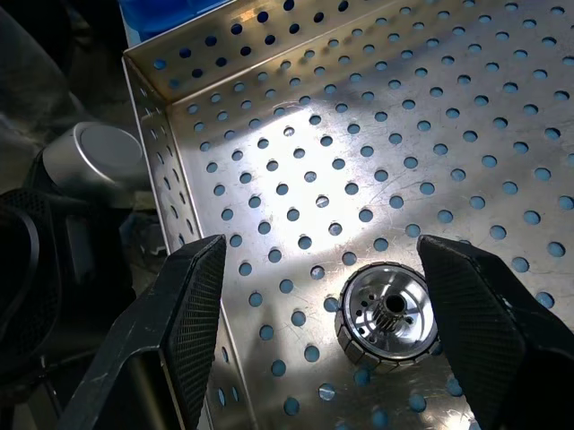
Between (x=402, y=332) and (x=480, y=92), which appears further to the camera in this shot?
(x=480, y=92)

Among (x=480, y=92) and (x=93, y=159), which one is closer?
(x=480, y=92)

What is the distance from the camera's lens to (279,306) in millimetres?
156

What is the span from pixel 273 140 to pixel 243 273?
0.073 m

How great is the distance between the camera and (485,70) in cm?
17.6

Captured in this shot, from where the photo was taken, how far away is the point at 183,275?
2.91 inches

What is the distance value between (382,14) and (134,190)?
0.272m

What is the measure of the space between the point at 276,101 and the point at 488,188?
11.7 cm

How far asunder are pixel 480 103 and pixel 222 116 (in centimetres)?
13.6

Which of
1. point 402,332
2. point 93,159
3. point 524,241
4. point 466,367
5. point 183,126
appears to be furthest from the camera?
point 93,159

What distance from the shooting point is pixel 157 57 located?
0.613ft

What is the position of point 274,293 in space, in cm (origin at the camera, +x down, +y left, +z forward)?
(3.4, 0.5, 15.9)

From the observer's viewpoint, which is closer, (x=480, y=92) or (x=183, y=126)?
(x=480, y=92)

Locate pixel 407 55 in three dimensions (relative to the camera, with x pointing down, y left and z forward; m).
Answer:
(-0.088, -0.067, 0.192)

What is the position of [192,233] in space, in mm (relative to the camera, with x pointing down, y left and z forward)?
(8, 44, 170)

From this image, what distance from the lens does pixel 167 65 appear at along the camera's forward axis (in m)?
0.192

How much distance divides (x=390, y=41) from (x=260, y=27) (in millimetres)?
72

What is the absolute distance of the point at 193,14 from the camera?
18.6cm

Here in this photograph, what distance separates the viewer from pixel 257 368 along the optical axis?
14.8 centimetres

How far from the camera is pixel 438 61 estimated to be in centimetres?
18.4

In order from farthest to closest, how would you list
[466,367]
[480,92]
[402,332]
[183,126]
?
[183,126] → [480,92] → [402,332] → [466,367]

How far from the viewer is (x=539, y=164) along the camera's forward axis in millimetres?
153

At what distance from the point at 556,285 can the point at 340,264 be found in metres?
0.083
